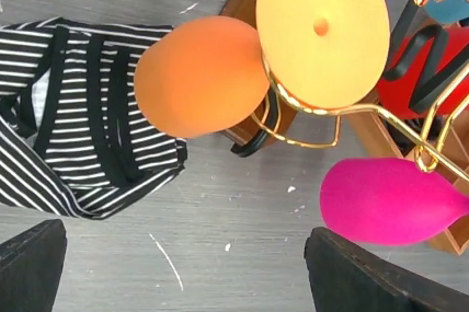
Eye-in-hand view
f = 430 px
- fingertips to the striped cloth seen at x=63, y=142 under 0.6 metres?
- yep
